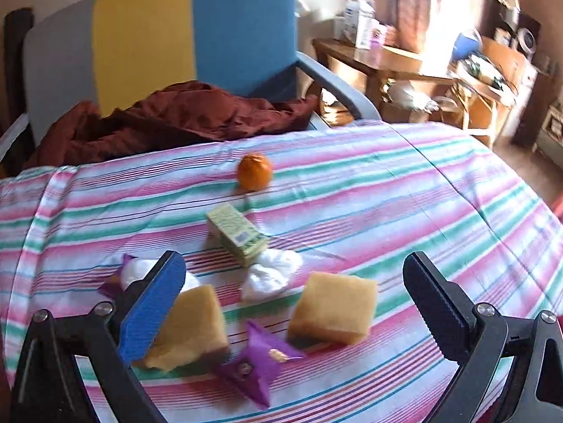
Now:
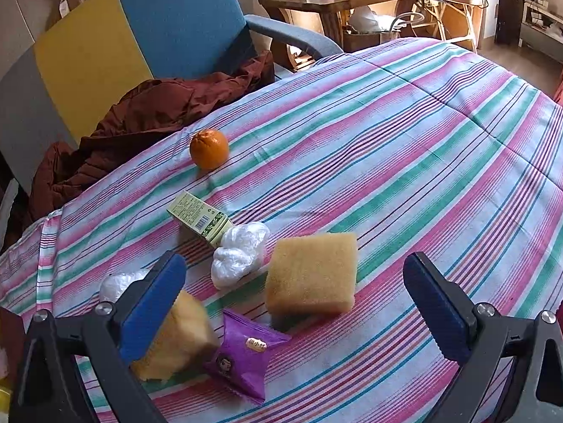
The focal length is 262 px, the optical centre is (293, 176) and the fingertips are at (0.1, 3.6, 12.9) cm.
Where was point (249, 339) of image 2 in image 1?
[272, 349]
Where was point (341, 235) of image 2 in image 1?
[366, 281]
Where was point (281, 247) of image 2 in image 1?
[314, 278]
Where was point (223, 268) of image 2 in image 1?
[260, 283]
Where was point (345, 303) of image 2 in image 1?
[360, 336]
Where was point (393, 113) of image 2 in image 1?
[416, 191]
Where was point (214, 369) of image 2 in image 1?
[229, 370]
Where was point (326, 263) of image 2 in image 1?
[352, 301]
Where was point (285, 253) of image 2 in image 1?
[318, 284]
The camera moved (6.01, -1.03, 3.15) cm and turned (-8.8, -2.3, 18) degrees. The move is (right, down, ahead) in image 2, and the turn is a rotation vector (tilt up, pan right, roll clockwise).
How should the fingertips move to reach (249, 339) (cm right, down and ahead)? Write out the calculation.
In image 1: (272, 349)
Lens distortion: too large to triangulate
Depth by eye ≈ 15.7 cm
Right of the camera ≈ -3.1 cm
Down from the camera ≈ 11.4 cm
Offset = (right, down, depth) - fingertips = (-3.1, 11.4, 15.7) - (0.1, 3.6, 12.9) = (-3.2, 7.8, 2.8) cm
Would the fingertips close on that exact spot? no
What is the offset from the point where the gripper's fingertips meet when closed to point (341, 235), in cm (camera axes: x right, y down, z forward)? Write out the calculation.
In image 1: (366, 281)
Lens distortion: too large to triangulate
Depth by eye ≈ 19.4 cm
Right of the camera = (x - centre x) × depth / focal length = (341 - 293) × 19.4 / 262 = 3.6 cm
Down from the camera = (y - centre y) × depth / focal length = (235 - 176) × 19.4 / 262 = 4.4 cm
Offset = (right, down, depth) - fingertips = (3.6, 4.4, 19.4) - (0.1, 3.6, 12.9) = (3.5, 0.8, 6.5) cm
Would the fingertips close on that exact spot? no
